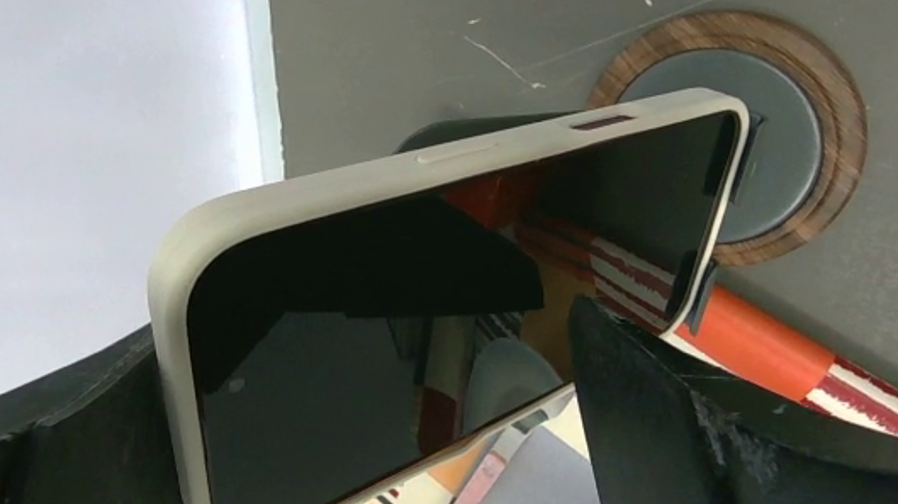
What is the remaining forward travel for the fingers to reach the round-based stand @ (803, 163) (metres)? 0.078 metres.
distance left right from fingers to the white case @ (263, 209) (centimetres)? 1.9 centimetres to the left.
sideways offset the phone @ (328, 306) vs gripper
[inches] 0.4 inches to the left.
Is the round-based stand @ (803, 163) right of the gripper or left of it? Right.
